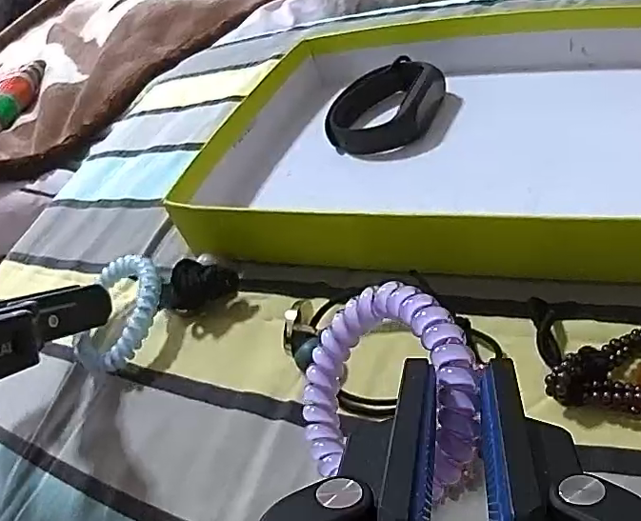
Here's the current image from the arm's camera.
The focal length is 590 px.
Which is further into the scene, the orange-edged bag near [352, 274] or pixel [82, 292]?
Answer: No orange-edged bag in this image
